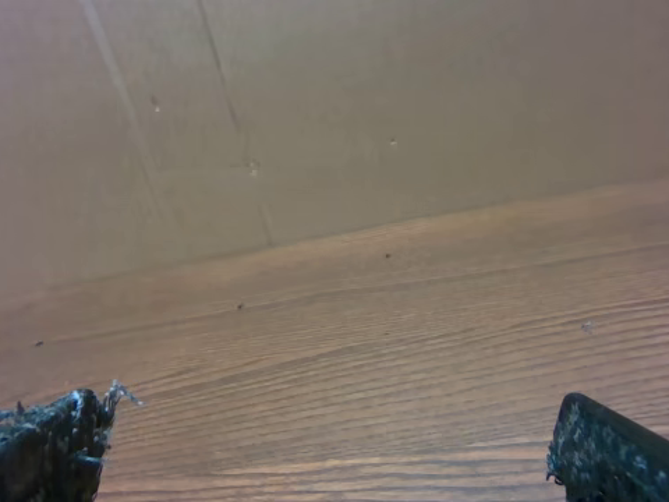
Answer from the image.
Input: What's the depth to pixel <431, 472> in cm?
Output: 28.2 cm.
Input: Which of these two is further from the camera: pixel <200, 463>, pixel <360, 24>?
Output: pixel <360, 24>
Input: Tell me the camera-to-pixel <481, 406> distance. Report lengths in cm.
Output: Close to 31.8 cm.
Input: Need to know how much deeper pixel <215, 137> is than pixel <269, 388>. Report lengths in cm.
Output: Approximately 21.4 cm.
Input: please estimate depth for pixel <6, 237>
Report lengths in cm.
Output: The depth is 69.6 cm.
